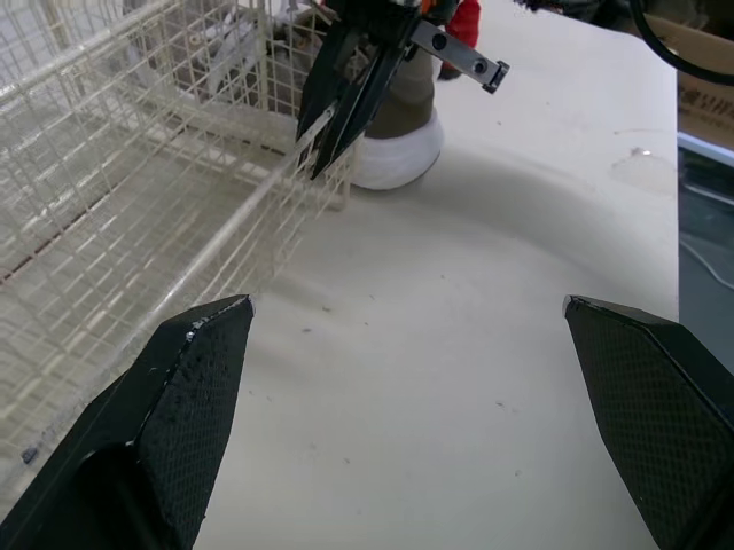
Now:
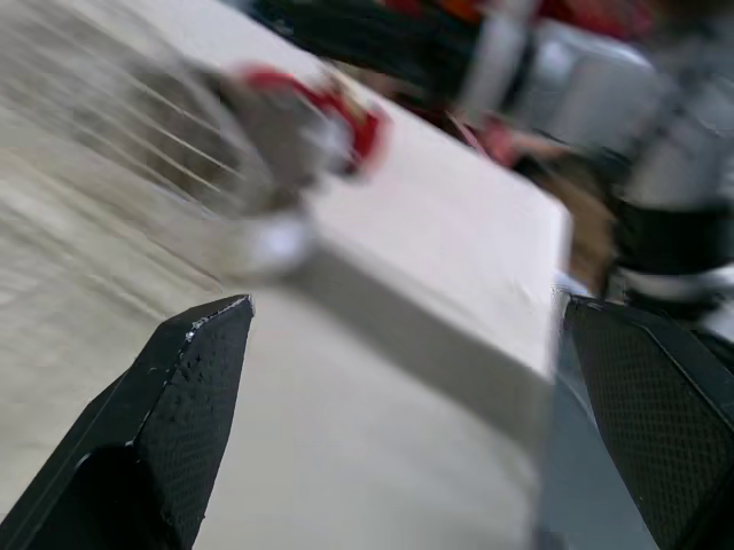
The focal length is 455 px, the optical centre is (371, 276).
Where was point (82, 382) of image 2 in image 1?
[304, 286]
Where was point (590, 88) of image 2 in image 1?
out of view
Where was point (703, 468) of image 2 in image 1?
on the gripper
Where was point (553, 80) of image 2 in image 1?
out of view
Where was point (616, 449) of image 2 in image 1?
on the gripper
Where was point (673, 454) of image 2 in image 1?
on the gripper
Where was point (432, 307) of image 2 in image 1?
[545, 176]
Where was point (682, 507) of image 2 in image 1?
on the gripper
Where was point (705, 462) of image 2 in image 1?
on the gripper
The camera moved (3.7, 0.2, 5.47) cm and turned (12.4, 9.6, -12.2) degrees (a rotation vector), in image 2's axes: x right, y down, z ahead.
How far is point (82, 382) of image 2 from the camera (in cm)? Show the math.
Match in image 1: (304, 286)
Lens distortion: small
With the camera's turn undone = (304, 286) rotated by (-12.4, -9.6, 12.2) degrees = (209, 364)
Parallax in x = 209 - 82 = 127 px
Pixels from centre = 209 - 371 = -162 px
Depth = (focal length * move right - pixels from centre * move ahead) / parallax = (455 * 3.7 - (-162) * 5.47) / 127 = (1683.5 - (-886.14)) / 127 = 2569.64 / 127 = 20.2 cm
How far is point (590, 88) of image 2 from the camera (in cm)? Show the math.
Match in image 1: out of view, so can't triangulate
Estimated depth ~ 21.9 cm
